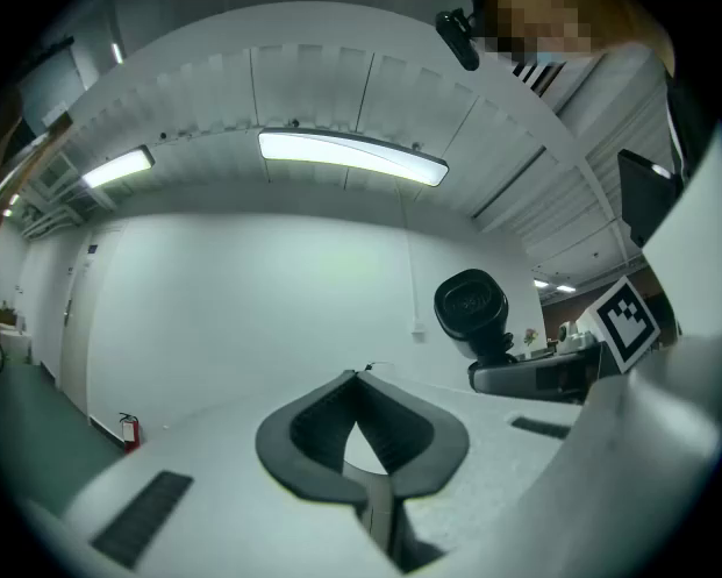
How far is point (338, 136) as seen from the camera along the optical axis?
0.789 m

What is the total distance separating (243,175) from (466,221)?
2.434 m

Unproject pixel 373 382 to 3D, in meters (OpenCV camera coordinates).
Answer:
(0.008, 0.054, 0.094)

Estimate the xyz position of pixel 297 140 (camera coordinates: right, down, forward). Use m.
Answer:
(-0.357, -0.845, 0.780)

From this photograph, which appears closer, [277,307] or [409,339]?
[277,307]

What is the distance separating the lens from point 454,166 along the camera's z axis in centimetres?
126.5

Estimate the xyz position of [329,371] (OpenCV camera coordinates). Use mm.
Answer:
(-192, 512, 1015)

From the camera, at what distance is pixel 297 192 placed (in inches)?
55.85

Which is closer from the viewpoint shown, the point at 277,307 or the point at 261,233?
the point at 277,307

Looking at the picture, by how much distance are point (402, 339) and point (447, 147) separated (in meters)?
1.542

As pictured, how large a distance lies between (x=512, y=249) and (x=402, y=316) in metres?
2.051

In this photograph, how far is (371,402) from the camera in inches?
3.50

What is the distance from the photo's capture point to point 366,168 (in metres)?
0.986

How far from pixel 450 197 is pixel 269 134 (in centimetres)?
170.6

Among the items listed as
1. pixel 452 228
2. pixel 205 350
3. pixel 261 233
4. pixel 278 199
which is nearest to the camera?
pixel 205 350

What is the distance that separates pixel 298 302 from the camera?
43.85 inches

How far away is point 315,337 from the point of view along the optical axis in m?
1.065

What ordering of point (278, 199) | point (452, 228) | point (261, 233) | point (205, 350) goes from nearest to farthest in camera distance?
point (205, 350) → point (261, 233) → point (278, 199) → point (452, 228)

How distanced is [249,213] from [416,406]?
1668 mm

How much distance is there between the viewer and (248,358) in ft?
3.055

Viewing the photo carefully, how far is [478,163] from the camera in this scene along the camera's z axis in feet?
3.894

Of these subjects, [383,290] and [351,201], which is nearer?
[383,290]
